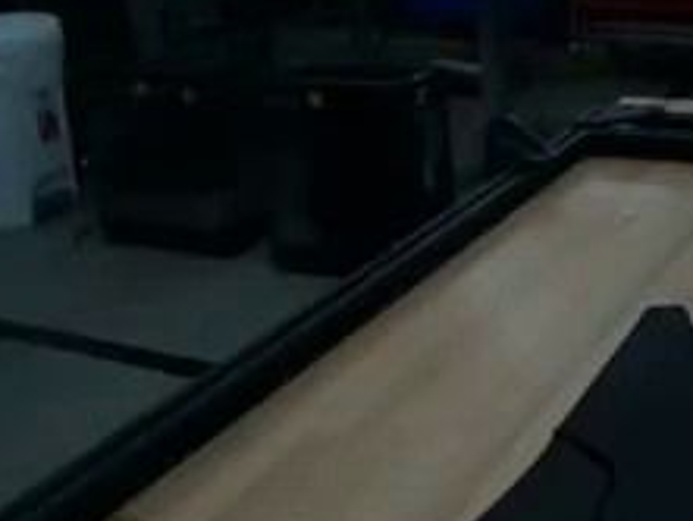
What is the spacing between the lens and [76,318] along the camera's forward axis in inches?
108.71

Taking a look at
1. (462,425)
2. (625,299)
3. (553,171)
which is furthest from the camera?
(553,171)

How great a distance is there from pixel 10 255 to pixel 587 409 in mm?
3304

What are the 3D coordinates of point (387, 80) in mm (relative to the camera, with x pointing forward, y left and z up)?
(2553, -106, 448)

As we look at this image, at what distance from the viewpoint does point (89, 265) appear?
3.103m

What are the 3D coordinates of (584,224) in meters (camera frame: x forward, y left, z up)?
(0.671, -0.160, 0.023)

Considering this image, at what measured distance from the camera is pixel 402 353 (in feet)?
1.780

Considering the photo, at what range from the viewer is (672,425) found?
7.4 centimetres

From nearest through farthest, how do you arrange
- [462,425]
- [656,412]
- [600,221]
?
[656,412] → [462,425] → [600,221]

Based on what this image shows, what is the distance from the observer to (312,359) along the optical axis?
548mm

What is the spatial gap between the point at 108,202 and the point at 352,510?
289.7 centimetres

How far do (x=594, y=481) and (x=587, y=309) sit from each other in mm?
502

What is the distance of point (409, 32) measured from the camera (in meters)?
4.068

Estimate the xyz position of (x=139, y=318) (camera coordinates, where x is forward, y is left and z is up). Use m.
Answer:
(2.703, 0.483, -0.137)

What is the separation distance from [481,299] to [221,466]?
0.184 meters

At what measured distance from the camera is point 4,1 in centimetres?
373.4

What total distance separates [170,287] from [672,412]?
9.299ft

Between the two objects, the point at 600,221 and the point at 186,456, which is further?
the point at 600,221

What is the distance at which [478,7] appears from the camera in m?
3.354

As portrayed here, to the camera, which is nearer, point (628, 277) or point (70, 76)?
point (628, 277)

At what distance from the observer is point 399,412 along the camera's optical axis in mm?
486
